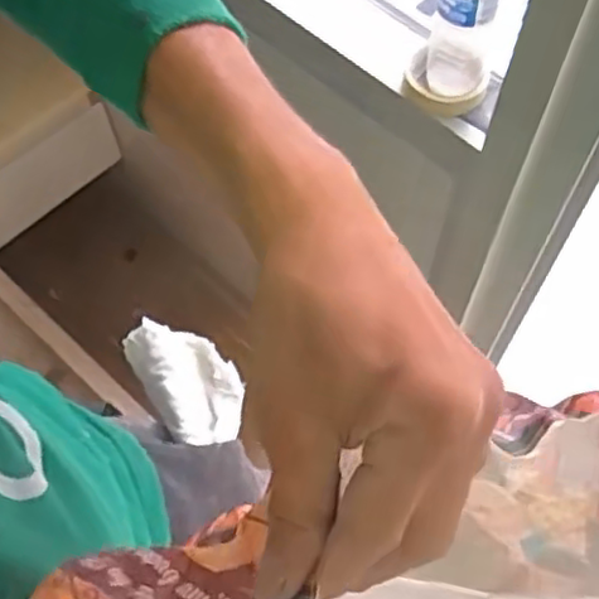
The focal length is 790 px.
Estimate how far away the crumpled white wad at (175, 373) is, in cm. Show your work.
Endpoints: (148, 317), (218, 444)
Actual size ≈ 11.8 cm
Size in pixels = √((218 - 148)² + (444 - 317)²) = 145 px
Distance from the camera = focal length × actual size / size in pixels = 790 × 11.8 / 145 = 64.3 cm
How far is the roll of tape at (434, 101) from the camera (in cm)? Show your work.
Endpoints: (406, 68), (483, 101)
Actual size ≈ 9.4 cm
Size in pixels = √((483 - 406)² + (101 - 68)²) = 84 px
Distance from the camera = focal length × actual size / size in pixels = 790 × 9.4 / 84 = 88.4 cm
